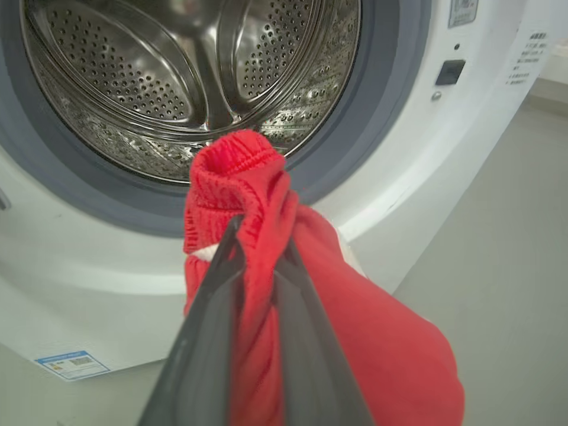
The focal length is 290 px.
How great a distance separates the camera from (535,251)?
741mm

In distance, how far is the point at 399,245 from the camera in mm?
441

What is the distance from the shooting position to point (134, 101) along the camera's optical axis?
1.859 ft

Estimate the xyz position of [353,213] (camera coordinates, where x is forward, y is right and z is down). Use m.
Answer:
(0.381, 0.088, 0.001)

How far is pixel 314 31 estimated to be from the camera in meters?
0.582

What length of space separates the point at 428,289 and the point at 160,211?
59.6cm

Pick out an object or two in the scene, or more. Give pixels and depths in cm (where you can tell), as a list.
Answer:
- red garment [253, 195]
- bare steel drum [152, 89]: 56.9 cm

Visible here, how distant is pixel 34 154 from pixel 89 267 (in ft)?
0.467

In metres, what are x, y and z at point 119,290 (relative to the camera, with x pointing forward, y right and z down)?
(0.320, -0.187, 0.089)

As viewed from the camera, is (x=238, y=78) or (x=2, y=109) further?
(x=238, y=78)

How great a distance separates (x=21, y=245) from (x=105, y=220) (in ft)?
0.262

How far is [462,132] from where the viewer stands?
30.8 centimetres

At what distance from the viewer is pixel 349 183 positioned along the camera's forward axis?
0.342 metres

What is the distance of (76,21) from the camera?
451 mm

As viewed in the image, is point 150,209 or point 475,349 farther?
point 475,349

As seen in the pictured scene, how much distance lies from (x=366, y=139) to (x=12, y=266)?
0.363 metres

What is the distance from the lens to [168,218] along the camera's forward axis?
29.8cm

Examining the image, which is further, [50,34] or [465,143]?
[50,34]
